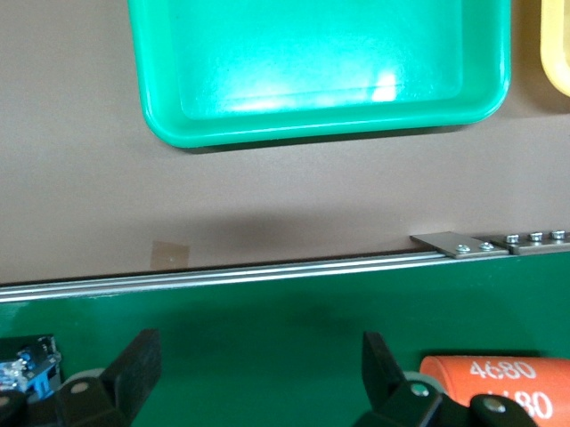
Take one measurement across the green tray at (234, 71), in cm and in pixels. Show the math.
True size ≈ 25.1 cm
Edge pixels: (138, 73), (509, 73)
Size in the image = 509 - 138 = 371 px
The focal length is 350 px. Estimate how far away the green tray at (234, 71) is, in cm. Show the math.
Depth = focal length × true size / size in the image = 350 × 25.1 / 371 = 23.7 cm
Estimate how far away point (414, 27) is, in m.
0.251
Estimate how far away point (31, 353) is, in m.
0.197
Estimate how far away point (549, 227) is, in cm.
27.2
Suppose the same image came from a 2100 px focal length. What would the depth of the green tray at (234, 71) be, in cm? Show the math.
Depth = focal length × true size / size in the image = 2100 × 25.1 / 371 = 142.1 cm
